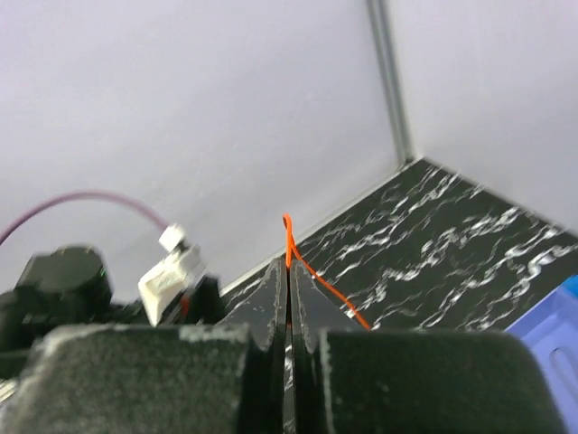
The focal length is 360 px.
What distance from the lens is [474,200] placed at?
2.459ft

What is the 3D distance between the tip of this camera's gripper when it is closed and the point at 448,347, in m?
0.12

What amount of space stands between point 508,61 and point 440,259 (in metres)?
0.35

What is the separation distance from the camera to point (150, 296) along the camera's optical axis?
0.32 m

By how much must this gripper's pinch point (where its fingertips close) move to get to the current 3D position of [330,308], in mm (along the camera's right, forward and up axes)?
(12, -58, -3)

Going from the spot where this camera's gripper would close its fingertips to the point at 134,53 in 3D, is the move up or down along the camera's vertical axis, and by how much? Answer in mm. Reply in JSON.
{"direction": "up", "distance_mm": 290}

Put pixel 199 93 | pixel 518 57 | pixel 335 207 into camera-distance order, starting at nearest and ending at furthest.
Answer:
pixel 518 57
pixel 199 93
pixel 335 207

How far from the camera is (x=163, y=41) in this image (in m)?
0.58

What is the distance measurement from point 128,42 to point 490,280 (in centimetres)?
72.6

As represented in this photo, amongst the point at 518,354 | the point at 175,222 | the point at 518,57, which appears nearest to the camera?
the point at 518,354

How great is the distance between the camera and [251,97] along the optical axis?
689mm

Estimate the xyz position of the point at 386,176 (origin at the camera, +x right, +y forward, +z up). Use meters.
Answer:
(0.243, 0.910, 0.113)

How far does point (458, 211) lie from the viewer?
746 millimetres

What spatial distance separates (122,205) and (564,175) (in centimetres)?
78.6

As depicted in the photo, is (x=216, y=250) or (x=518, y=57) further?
(x=216, y=250)

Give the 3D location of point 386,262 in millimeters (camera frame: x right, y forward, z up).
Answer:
(192, 721, -85)

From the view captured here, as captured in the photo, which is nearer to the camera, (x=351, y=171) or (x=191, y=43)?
(x=191, y=43)

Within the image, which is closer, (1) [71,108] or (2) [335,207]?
(1) [71,108]

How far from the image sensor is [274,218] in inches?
34.07

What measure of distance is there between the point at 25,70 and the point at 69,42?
0.250 ft

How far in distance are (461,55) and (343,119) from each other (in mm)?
273

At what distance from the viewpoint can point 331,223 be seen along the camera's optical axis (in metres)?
0.85

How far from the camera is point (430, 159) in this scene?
0.88 metres

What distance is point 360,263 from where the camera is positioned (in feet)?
2.44

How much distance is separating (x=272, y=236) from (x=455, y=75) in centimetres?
52.7

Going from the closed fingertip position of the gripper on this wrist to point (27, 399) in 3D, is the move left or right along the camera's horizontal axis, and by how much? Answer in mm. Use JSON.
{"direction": "left", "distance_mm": 21}

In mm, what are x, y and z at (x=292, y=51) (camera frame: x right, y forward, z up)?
(-1, 677, 325)
